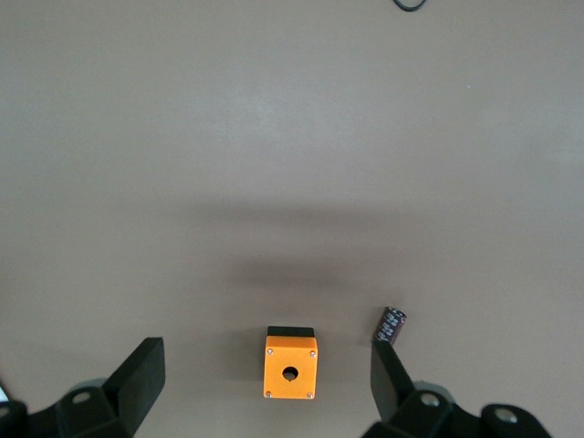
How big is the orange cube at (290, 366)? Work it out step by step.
Actual span ≈ 9.5 cm
Edges: (289, 398), (292, 328)
Span in the image = √((292 - 289)² + (398 - 328)²) = 70 px
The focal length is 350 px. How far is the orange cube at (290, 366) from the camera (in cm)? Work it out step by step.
Distance from the camera = focal length × actual span / span in the image = 350 × 9.5 / 70 = 47.5 cm
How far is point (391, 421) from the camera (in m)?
0.096
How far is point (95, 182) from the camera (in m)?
0.492
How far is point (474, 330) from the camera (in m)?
0.547
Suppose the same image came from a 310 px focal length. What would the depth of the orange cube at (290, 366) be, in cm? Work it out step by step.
Distance from the camera = focal length × actual span / span in the image = 310 × 9.5 / 70 = 42.1 cm
